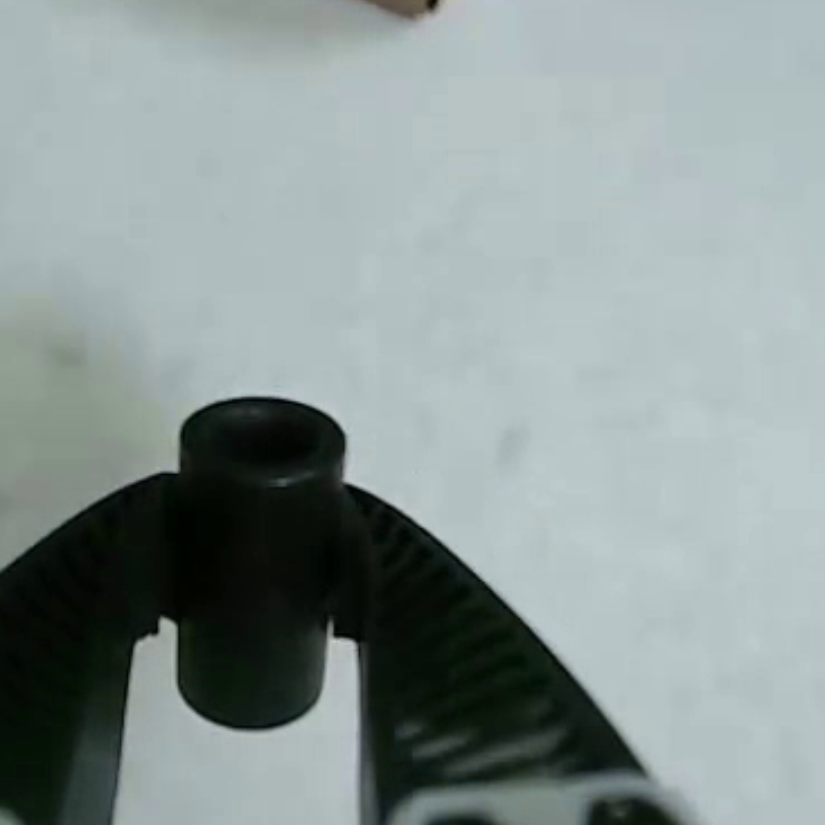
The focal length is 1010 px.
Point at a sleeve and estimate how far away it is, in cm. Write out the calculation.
Pixel: (258, 578)
Edges: (268, 400), (268, 729)
Span in pixels = 729 − 400 = 329 px
True span ≈ 4.3 cm
Depth = focal length × true span / span in pixels = 1010 × 4.3 / 329 = 13.2 cm
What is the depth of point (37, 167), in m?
0.197
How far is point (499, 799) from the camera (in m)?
0.080
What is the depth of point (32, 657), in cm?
9.7
